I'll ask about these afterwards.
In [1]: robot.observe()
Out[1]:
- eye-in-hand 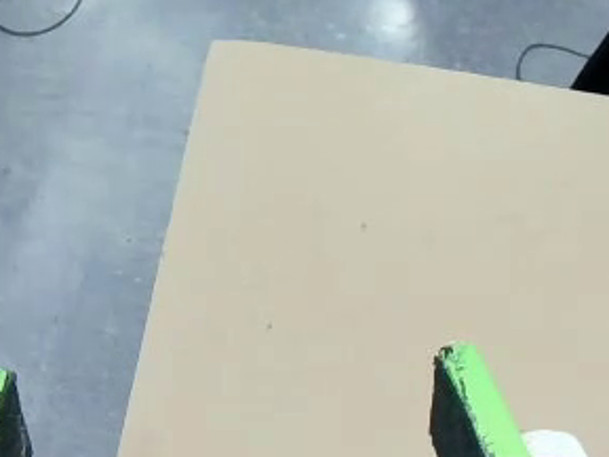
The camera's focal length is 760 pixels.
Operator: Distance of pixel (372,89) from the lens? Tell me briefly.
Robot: Depth: 1.9 feet.
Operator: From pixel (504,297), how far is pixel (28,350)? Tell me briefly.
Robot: 4.0 feet or so.
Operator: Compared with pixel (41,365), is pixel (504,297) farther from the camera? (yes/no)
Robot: no
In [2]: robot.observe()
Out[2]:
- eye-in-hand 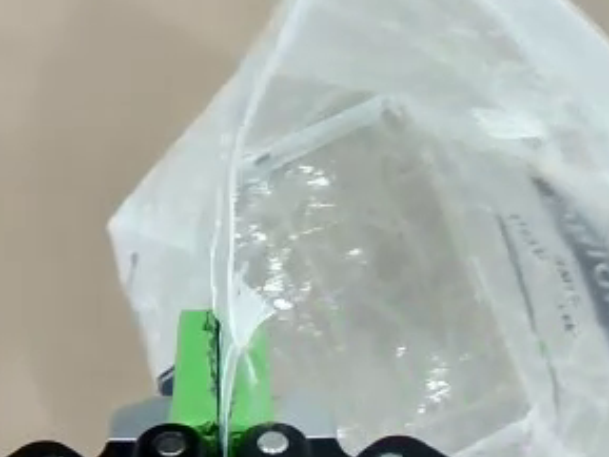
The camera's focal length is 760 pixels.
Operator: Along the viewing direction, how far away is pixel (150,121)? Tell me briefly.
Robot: Somewhere near 1.3 feet.
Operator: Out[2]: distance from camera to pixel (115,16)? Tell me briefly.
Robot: Close to 1.2 feet.
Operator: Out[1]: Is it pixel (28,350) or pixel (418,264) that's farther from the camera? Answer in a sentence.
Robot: Pixel (28,350) sits farther back.
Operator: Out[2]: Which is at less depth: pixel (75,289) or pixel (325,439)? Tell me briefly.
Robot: Looks like pixel (325,439).
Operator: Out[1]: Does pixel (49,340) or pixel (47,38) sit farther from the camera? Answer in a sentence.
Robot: Pixel (47,38) is deeper.
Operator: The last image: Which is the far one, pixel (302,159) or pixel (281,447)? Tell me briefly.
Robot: Looks like pixel (302,159).
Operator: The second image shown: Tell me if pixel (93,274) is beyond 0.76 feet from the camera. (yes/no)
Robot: yes
